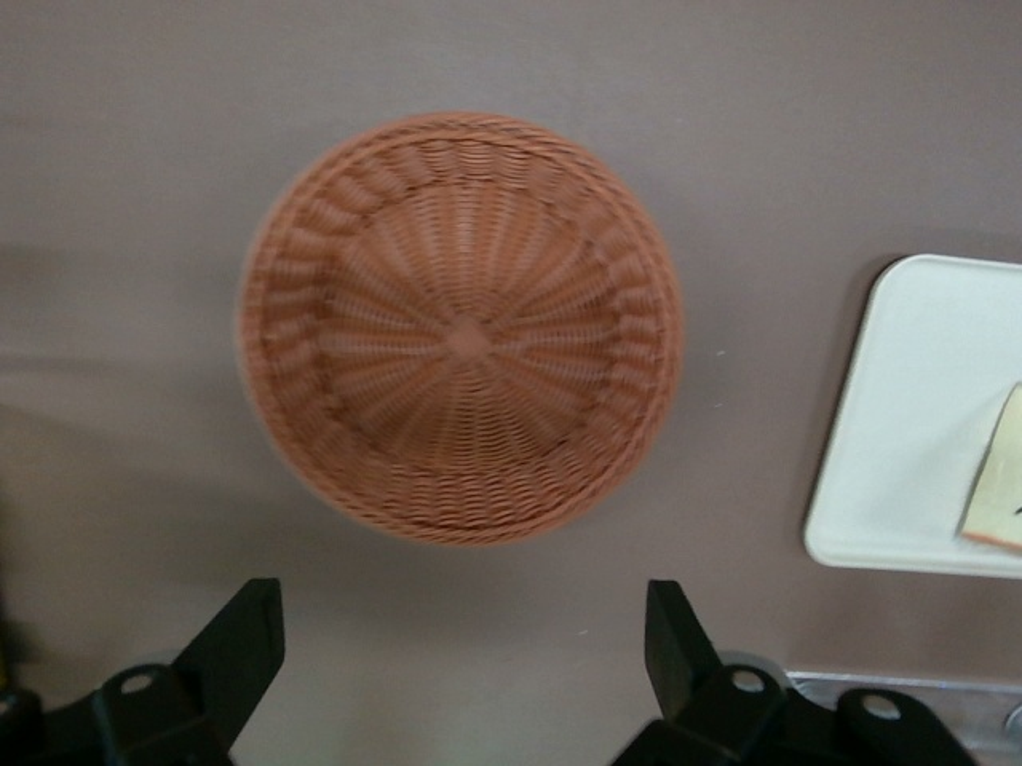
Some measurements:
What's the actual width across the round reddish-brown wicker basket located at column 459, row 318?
0.288 m
